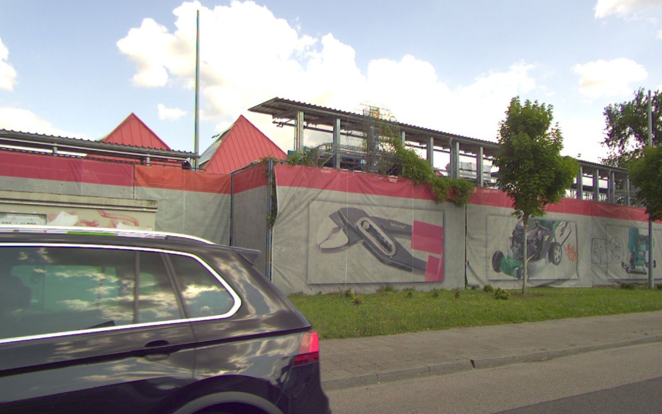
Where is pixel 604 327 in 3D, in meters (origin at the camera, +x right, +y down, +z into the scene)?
(6.37, 2.71, 11.14)

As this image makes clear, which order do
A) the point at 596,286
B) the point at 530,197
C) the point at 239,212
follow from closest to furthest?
the point at 239,212 < the point at 530,197 < the point at 596,286

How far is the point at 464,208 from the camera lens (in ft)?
61.7

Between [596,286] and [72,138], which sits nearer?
[72,138]

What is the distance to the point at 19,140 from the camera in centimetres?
1410

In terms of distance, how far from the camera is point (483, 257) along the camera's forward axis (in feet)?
63.4

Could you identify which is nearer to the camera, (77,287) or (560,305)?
(77,287)

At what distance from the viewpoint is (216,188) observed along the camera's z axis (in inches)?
646

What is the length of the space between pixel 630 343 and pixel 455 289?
6145 mm

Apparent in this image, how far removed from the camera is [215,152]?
43261mm

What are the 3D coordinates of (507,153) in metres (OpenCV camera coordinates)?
(6.40, -1.85, 17.59)

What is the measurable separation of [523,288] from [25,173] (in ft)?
55.8

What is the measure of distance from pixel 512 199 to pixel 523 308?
5566mm

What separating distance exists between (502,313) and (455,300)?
2.12 m

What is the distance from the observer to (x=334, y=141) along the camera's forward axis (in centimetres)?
1560

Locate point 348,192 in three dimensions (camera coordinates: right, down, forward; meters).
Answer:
(0.55, -0.44, 15.66)

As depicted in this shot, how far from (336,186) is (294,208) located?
180 cm

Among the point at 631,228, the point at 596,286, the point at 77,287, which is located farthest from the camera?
the point at 631,228

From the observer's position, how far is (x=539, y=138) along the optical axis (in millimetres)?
16809

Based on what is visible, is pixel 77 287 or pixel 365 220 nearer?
pixel 77 287

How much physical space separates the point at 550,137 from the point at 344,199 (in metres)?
7.24

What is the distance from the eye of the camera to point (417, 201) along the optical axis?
56.8ft

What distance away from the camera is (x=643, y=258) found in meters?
24.9
